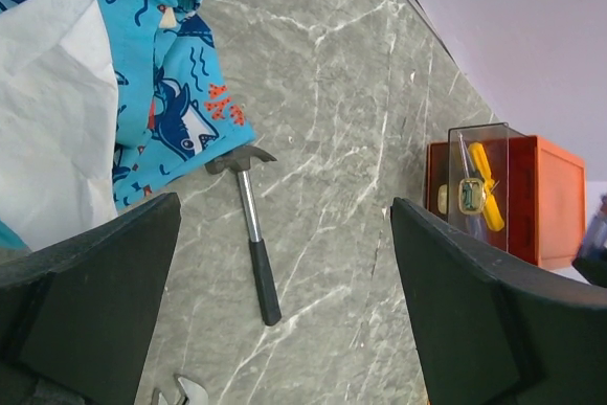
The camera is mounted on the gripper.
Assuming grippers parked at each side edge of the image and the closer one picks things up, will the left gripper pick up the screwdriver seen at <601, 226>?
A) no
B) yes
A
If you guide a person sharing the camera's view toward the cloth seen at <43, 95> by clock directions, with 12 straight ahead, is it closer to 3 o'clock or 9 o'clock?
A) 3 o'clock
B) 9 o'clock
B
